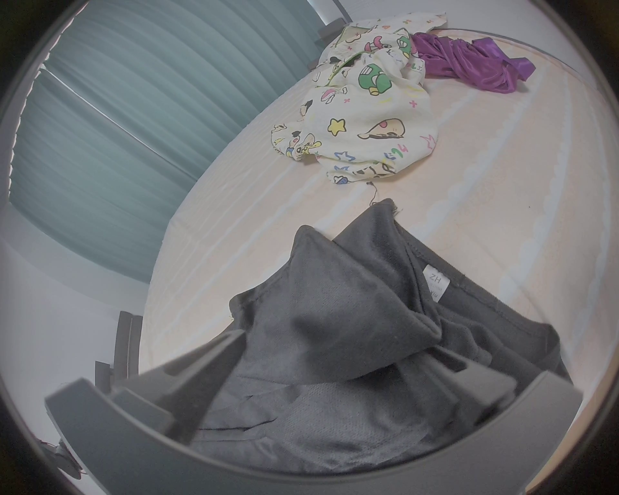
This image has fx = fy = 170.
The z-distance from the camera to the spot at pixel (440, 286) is 95 mm.
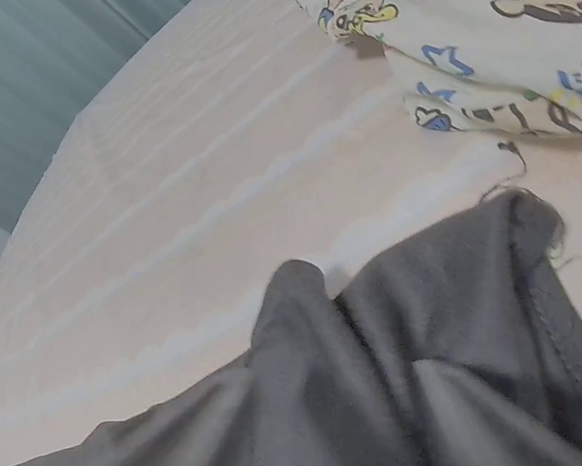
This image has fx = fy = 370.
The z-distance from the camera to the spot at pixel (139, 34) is 1373 mm.
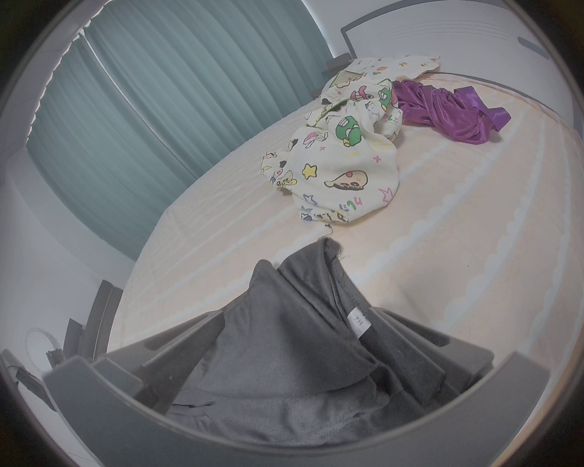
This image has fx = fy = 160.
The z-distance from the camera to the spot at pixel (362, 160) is 164 mm.
